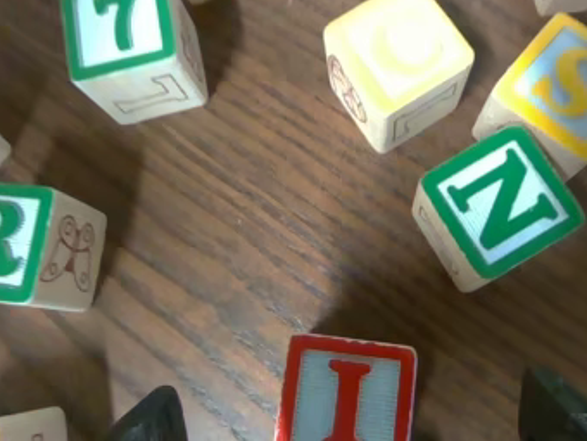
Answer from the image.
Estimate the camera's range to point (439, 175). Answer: Somewhere near 5.2 in.
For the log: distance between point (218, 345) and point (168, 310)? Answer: Just about 0.7 in.
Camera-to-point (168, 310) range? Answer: Around 6.5 in.
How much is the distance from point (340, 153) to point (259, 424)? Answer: They're about 3.2 in apart.
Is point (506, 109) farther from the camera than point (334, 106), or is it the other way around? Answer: My answer is point (334, 106).
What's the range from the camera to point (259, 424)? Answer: It's 6.1 in away.
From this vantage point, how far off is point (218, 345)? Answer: Point (218, 345) sits about 6.4 in away.
